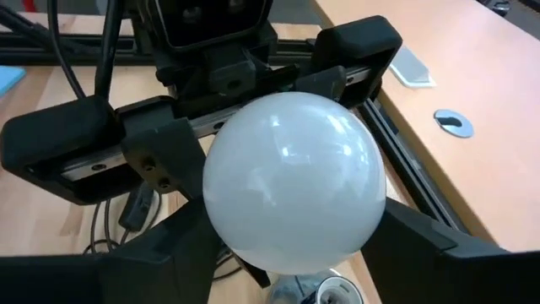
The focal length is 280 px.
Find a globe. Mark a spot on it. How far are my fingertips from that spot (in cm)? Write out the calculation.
Where the fingertips would meet: at (295, 197), depth ≈ 10.9 cm
Globe: at (294, 181), depth ≈ 7.1 cm
Forward = object depth - fingertip depth = 7.1 - 10.9 = -3.8 cm
Right of the fingertips ≈ -0.4 cm
Down from the fingertips ≈ -1.1 cm
Total distance = sqrt(forward^2 + right^2 + down^2) = sqrt((-3.8)^2 + (-0.4)^2 + (-1.1)^2) = 4.0 cm
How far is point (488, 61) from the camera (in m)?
0.719
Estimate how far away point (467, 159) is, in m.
0.459
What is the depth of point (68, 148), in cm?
10.4
